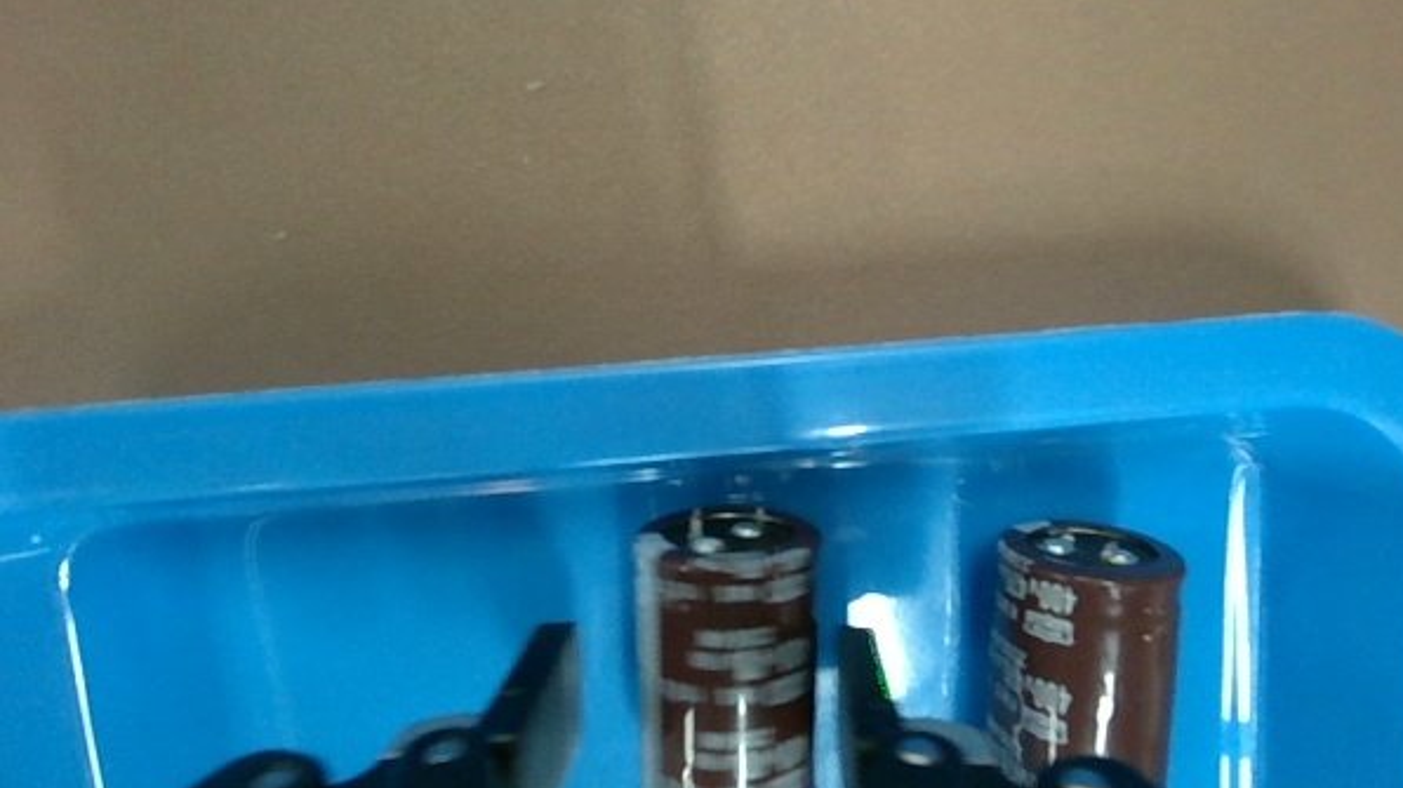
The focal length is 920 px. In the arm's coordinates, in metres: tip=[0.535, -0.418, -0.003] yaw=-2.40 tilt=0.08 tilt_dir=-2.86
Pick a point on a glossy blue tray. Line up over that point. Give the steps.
Glossy blue tray: pixel (1317, 403)
Where the gripper would land: (703, 709)
Gap right in the image ≈ 0.092 m
Gap up in the image ≈ 0.057 m
Image right, in the arm's axes = (cos(yaw), sin(yaw)) = (cos(-2.40), sin(-2.40)) = (-0.737, -0.675)
Image up, in the arm's axes = (-sin(yaw), cos(yaw)) = (0.675, -0.737)
Move = gap right * image right + gap up * image up = 0.092 * (-0.737, -0.675) + 0.057 * (0.675, -0.737) = (-0.029, -0.104) m
New position = tip + move = (0.535, -0.418) + (-0.029, -0.104) = (0.506, -0.522) m
Length of the move = sqrt((-0.029)^2 + (-0.104)^2) = 0.108 m
Already lined up (within 0.02 m)? 0.108 >= 0.02, so no
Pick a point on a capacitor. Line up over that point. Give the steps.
Capacitor: pixel (733, 699)
Where the gripper would land: (703, 709)
Gap right in the image ≈ 0.004 m
Gap up in the image ≈ 0.014 m
Image right, in the arm's axes = (cos(yaw), sin(yaw)) = (cos(-2.40), sin(-2.40)) = (-0.737, -0.675)
Image up, in the arm's axes = (-sin(yaw), cos(yaw)) = (0.675, -0.737)
Move = gap right * image right + gap up * image up = 0.004 * (-0.737, -0.675) + 0.014 * (0.675, -0.737) = (0.007, -0.013) m
New position = tip + move = (0.535, -0.418) + (0.007, -0.013) = (0.542, -0.431) m
Length of the move = sqrt(0.007^2 + (-0.013)^2) = 0.015 m
Already lined up (within 0.02 m)? 0.015 < 0.02, so yes
